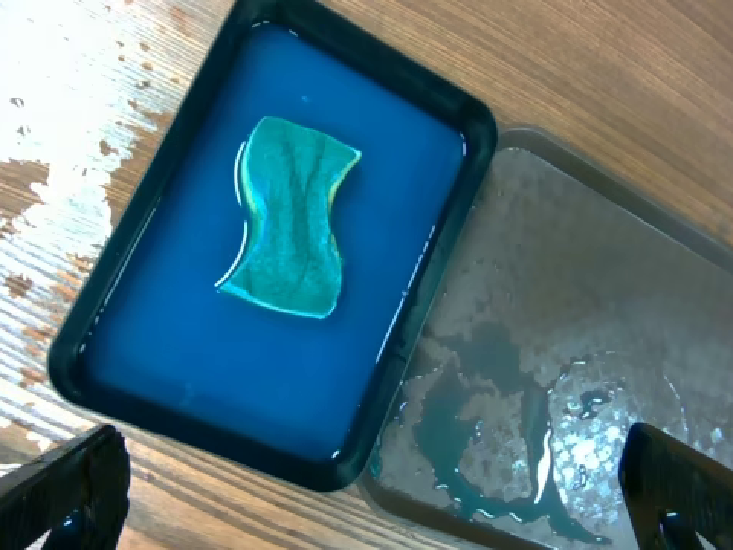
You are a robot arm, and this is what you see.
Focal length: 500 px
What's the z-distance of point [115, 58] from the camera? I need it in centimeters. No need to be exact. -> 31 centimeters
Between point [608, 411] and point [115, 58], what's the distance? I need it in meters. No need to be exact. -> 0.43 meters
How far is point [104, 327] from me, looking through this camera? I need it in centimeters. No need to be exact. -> 30 centimeters
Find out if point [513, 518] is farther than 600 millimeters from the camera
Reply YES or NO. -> NO
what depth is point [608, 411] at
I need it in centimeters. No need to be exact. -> 39 centimeters
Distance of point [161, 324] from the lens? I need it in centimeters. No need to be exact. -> 30 centimeters
